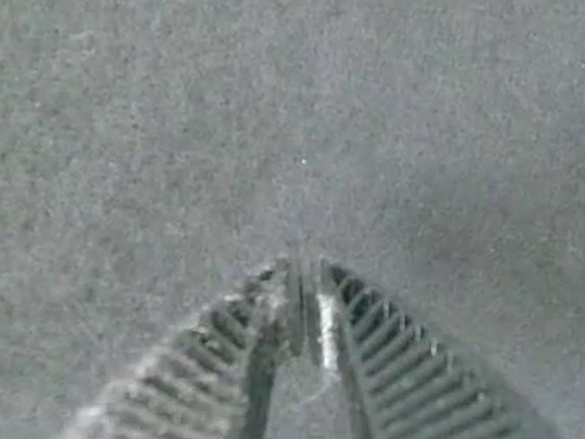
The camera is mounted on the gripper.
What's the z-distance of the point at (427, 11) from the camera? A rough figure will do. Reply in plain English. Around 165 mm.
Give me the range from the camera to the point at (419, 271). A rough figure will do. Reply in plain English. Close to 173 mm.
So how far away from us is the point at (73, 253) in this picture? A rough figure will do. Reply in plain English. Depth: 170 mm.
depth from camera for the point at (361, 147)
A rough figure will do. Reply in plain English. Its depth is about 169 mm.
